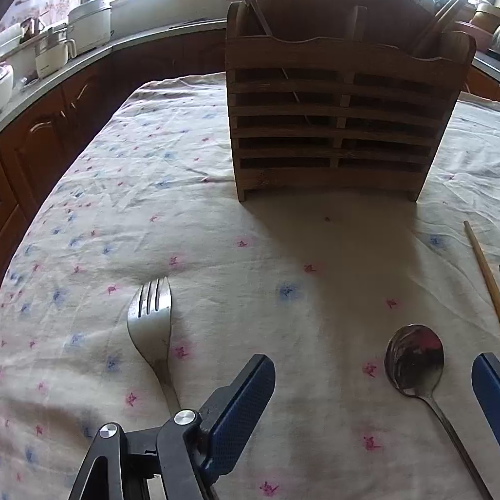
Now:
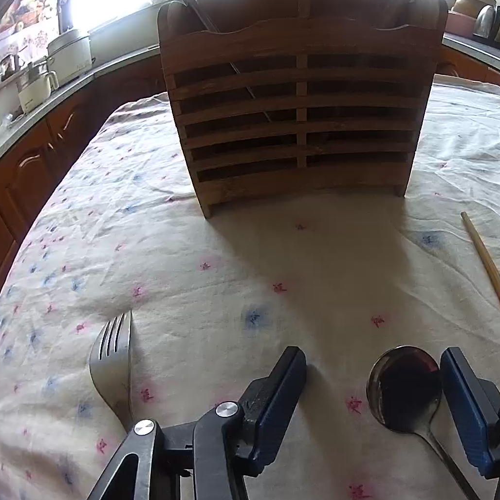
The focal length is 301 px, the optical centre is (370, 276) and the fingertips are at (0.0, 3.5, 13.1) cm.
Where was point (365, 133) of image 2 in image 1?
[391, 145]
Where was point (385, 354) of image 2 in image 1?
[399, 329]
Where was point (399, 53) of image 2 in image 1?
[430, 81]
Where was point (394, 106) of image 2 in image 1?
[418, 125]
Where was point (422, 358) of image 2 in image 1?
[429, 335]
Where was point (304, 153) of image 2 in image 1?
[337, 155]
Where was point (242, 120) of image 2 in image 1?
[287, 120]
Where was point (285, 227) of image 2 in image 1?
[313, 217]
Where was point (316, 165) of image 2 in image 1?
[346, 167]
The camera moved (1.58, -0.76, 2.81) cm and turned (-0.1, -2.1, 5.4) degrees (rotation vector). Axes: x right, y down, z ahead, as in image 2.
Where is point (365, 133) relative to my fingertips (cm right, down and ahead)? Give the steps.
Match in image 1: (391, 145)
Lens distortion: noticeable, but triangulation still works here
Corrected for the turn = (391, 145) rotated by (0.1, 2.1, -5.4) degrees = (390, 142)
Shift in x = 390 - 365 = 25 px
Pixels from centre = 390 - 370 = 20 px
Depth = (focal length · move right - pixels from centre · move ahead) / shift = (301 · 1.58 - 20 · 2.81) / 25 = (475.58 - 56.2) / 25 = 419.38 / 25 = 16.8 cm
Right of the camera ≈ -0.3 cm
Down from the camera ≈ -8.7 cm
Offset = (right, down, depth) - fingertips = (-0.3, -8.7, 16.8) - (0.0, 3.5, 13.1) = (-0.3, -12.2, 3.7) cm
Between the fingers? no
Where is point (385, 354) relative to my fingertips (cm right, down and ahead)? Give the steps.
Match in image 1: (399, 329)
Lens distortion: small
Corrected for the turn = (399, 329) rotated by (0.1, 2.1, -5.4) degrees = (415, 325)
Shift in x = 415 - 385 = 30 px
Pixels from centre = 415 - 370 = 45 px
Depth = (focal length · move right - pixels from centre · move ahead) / shift = (301 · 1.58 - 45 · 2.81) / 30 = (475.58 - 126.45) / 30 = 349.13 / 30 = 11.6 cm
Right of the camera = (x - centre x) · depth / focal length = (385 - 370) · 11.6 / 301 = 0.6 cm
Down from the camera = (y - centre y) · depth / focal length = (354 - 276) · 11.6 / 301 = 3.0 cm
Offset = (right, down, depth) - fingertips = (0.6, 3.0, 11.6) - (0.0, 3.5, 13.1) = (0.6, -0.5, -1.5) cm
Between the fingers? yes
